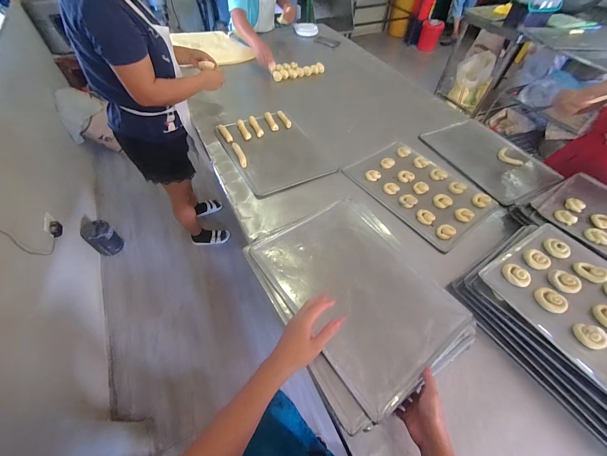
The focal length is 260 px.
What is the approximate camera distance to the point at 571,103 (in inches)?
36.62

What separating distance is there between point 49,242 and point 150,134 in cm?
70.3

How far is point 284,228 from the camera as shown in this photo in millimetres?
736

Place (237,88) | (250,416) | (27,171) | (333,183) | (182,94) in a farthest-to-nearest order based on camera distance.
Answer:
(237,88)
(27,171)
(182,94)
(333,183)
(250,416)

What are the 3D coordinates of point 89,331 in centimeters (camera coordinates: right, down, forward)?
(-101.7, 49.2, 125.1)

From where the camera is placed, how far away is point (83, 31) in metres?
0.788

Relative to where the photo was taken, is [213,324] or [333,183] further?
[213,324]

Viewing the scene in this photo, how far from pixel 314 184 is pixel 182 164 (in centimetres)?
70.7

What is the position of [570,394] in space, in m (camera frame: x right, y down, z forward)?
(0.559, 0.347, 0.550)

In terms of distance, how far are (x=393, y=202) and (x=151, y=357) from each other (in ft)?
4.467

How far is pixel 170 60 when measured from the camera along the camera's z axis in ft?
3.243

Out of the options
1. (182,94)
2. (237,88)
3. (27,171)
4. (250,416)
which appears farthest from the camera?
(237,88)

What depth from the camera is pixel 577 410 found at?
544mm

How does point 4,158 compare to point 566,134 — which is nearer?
point 4,158

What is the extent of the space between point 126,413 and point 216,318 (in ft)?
1.806

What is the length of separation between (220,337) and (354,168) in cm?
109.9

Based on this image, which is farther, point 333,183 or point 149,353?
point 149,353

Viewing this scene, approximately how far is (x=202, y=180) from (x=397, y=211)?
1.467 meters

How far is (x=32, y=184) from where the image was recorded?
1.210m

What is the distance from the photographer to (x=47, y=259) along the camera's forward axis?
45.53 inches

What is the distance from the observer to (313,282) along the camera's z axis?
64.5 centimetres

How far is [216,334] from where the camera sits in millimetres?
1396

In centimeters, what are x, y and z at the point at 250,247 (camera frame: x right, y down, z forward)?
(-13.8, 5.0, 68.3)
